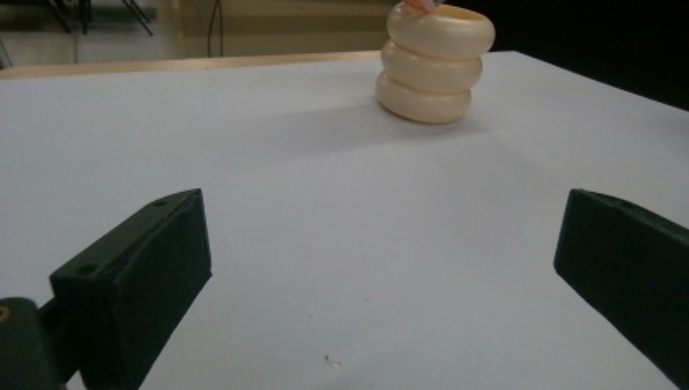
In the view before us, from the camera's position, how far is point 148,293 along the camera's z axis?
0.065 meters

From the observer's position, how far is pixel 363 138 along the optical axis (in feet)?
1.049

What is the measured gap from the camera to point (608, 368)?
6.53 inches

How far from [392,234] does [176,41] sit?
1.613 metres

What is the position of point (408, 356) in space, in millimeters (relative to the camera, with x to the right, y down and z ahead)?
(29, 72, 157)

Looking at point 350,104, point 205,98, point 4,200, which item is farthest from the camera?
point 350,104

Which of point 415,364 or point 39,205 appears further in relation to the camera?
point 39,205

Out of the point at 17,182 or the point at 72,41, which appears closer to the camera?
the point at 17,182

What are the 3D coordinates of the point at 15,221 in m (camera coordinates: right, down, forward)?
(-0.177, 0.014, 0.188)

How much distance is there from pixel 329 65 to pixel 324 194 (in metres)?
0.289

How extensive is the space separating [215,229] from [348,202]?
3.45 inches

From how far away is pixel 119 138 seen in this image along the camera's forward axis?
26.7 centimetres

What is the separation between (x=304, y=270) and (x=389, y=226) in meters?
0.066

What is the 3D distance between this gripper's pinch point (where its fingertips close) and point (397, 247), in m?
0.107

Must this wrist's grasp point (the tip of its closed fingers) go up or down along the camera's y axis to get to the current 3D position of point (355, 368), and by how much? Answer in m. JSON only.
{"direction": "down", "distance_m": 0.072}

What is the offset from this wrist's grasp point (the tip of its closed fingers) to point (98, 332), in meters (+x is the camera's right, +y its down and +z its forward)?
(-0.049, 0.020, -0.055)

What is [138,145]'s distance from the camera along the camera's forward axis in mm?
263

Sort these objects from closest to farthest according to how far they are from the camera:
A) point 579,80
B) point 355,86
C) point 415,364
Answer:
point 415,364
point 355,86
point 579,80

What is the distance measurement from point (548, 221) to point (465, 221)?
0.066 metres

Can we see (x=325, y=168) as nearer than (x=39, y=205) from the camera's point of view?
No

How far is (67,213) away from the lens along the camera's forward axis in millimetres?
197

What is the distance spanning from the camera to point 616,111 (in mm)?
478

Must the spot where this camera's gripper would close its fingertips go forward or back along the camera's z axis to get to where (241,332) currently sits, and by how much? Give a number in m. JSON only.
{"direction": "forward", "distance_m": 0.043}

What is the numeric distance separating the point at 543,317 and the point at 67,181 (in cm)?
29.1

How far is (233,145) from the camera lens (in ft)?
0.924

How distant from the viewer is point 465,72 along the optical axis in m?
0.332

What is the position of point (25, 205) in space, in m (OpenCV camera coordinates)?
(-0.181, 0.006, 0.198)
